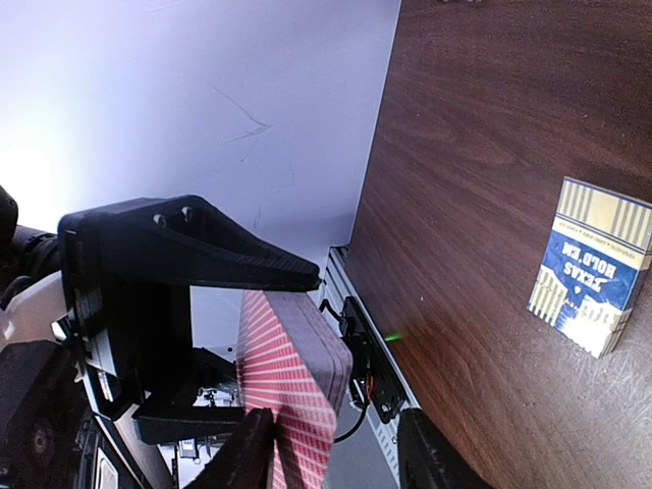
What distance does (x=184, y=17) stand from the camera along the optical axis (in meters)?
0.365

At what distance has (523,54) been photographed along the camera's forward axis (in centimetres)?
21.4

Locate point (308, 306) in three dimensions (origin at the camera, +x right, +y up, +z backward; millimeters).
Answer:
(-7, -21, -111)

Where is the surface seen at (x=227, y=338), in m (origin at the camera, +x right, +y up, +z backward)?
(-0.212, -0.199, -0.672)

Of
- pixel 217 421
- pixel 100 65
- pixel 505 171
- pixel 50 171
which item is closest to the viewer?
pixel 217 421

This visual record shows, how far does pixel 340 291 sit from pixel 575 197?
1.471ft

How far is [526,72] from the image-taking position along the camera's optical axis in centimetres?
21.4

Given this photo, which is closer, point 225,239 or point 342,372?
point 342,372

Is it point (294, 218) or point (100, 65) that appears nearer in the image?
point (100, 65)

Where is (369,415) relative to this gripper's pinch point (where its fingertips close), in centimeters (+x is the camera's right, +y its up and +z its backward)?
(5.5, -20.0, -37.1)

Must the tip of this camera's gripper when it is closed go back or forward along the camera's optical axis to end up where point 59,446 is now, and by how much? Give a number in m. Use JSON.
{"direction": "back", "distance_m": 0.020}

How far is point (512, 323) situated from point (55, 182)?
623 mm

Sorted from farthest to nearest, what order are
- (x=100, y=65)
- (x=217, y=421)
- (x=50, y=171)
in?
(x=50, y=171) → (x=100, y=65) → (x=217, y=421)

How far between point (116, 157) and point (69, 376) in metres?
0.456

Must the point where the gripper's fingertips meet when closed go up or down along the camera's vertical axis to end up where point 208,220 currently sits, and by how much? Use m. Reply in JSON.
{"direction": "up", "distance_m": 0.064}

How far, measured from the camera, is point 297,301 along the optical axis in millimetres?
115

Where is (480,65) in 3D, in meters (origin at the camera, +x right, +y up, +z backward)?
(0.133, 0.157, -0.262)

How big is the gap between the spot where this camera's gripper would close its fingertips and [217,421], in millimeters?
68

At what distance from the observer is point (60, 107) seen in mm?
367

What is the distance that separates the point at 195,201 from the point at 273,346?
0.273 ft

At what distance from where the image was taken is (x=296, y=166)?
0.528 meters

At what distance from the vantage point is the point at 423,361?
1.159ft

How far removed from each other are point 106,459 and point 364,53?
538.9 centimetres

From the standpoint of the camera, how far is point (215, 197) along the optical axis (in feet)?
1.700

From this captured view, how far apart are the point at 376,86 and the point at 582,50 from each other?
1.146ft

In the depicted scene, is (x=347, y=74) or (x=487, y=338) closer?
(x=487, y=338)

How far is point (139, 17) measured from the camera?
1.129 feet
